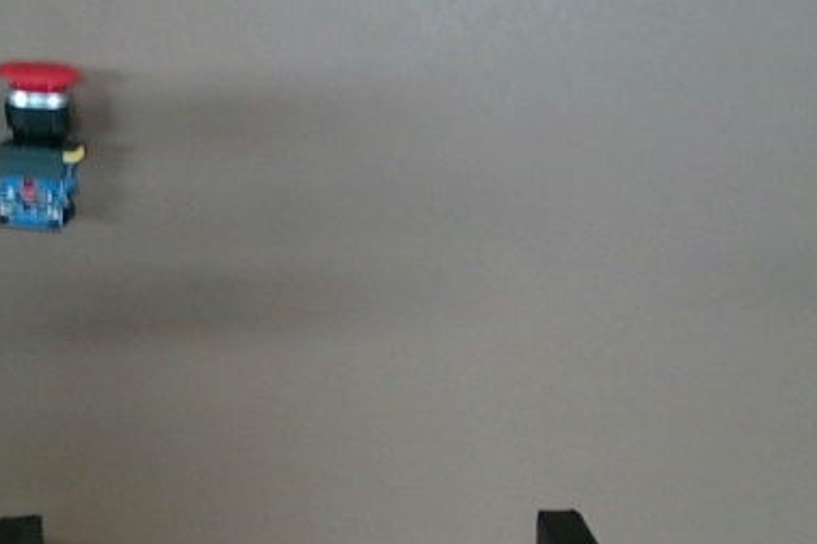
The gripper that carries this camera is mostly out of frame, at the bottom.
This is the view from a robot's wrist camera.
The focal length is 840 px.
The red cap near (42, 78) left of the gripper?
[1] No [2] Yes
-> 2
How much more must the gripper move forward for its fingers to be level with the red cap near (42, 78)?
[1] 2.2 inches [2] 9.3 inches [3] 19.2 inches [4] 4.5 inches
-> 2
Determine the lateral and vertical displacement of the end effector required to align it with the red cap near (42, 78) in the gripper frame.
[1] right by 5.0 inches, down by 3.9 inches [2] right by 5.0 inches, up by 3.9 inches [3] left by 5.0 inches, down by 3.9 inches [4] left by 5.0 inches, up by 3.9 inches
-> 4
